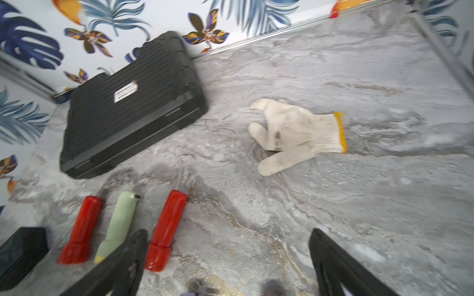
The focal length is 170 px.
the glove @ (302, 134) left/right of gripper	right
TCP approach offset of the red flashlight @ (170, 217) (inches)	5.9
the red flashlight @ (170, 217) sideways distance from gripper (inches)	left: 4.3
the glove @ (302, 134) forward offset from the fingertips along the approach axis (inches)	8.5
